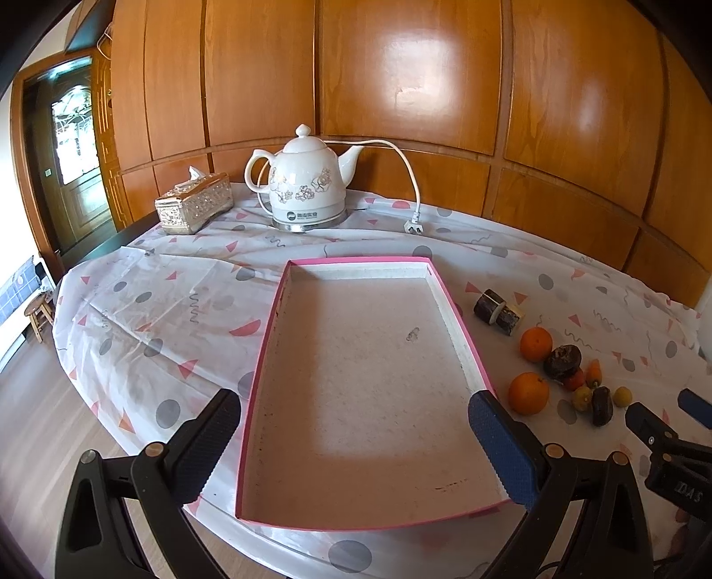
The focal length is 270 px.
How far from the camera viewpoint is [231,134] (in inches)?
23.36

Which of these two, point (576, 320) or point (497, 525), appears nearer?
point (497, 525)

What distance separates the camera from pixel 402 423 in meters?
0.210

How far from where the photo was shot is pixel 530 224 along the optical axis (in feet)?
1.550

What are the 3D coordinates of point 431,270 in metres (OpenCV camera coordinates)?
(0.101, -0.052, 0.346)

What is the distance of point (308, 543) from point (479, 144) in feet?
2.074

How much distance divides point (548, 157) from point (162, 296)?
736 millimetres

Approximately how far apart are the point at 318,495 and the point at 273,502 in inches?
1.35

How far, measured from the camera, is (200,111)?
1.836 feet

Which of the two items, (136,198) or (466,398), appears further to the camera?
(136,198)

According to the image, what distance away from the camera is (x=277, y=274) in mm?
382

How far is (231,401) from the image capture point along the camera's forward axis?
9.6 cm

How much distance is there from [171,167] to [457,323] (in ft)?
3.420

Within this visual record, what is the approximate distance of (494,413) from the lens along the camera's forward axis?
85mm

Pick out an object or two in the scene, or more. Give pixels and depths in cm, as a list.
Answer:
- empty pink tray (445, 300): 30.1 cm

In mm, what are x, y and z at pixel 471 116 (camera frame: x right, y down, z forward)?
(226, -372, 393)

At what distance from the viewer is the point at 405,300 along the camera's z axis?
33.1 centimetres

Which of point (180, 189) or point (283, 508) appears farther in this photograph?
point (180, 189)
